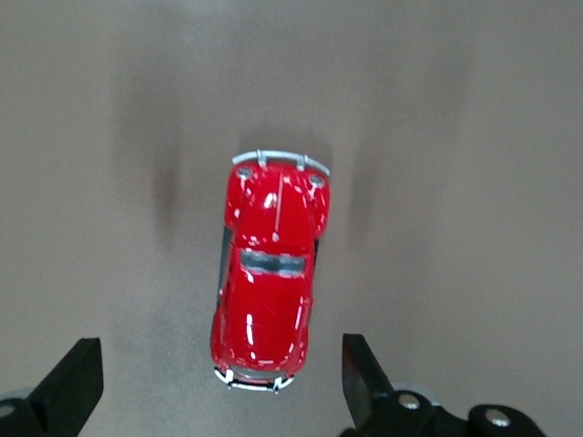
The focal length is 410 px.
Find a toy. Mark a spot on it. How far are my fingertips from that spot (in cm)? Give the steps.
Where the fingertips would meet: at (224, 344), depth ≈ 16.4 cm
Toy: at (278, 195), depth ≈ 15.1 cm
Ahead = object depth - fingertip depth = 15.1 - 16.4 = -1.3 cm
Right of the fingertips ≈ 2.1 cm
Down from the fingertips ≈ -6.0 cm
Total distance = sqrt(ahead^2 + right^2 + down^2) = sqrt((-1.3)^2 + 2.1^2 + (-6.0)^2) = 6.5 cm
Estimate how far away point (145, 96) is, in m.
0.176
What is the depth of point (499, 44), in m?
0.171
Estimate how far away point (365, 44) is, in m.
0.172
